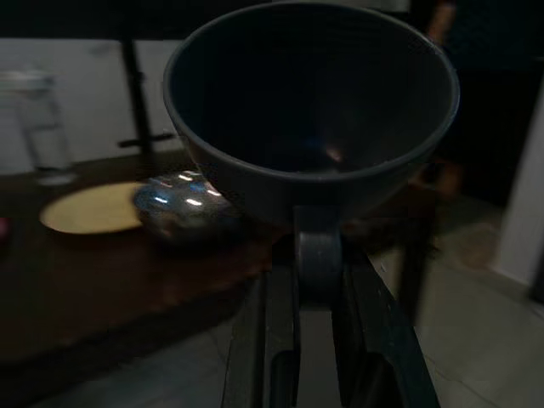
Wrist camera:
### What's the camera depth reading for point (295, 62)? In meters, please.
0.143

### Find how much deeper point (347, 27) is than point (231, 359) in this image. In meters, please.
0.063

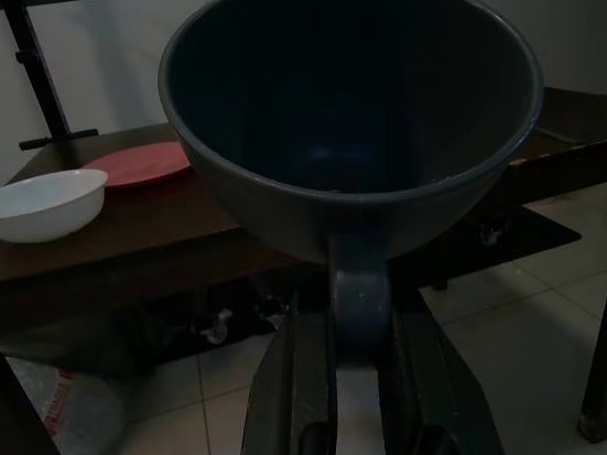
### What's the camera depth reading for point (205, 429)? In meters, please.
1.049

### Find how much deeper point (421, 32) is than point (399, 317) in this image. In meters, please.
0.050

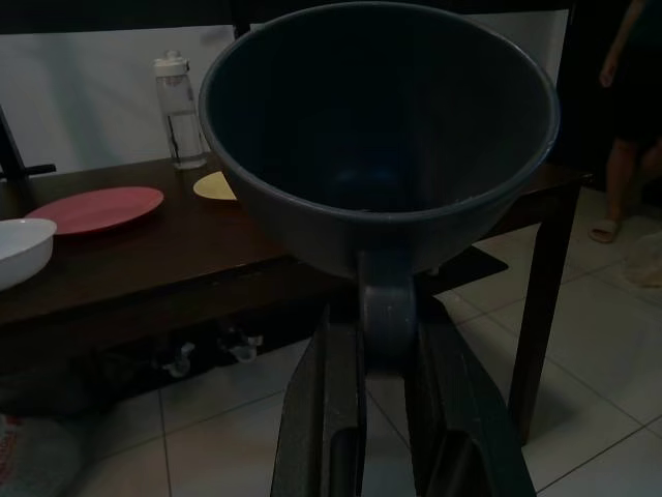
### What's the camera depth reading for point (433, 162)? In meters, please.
0.155

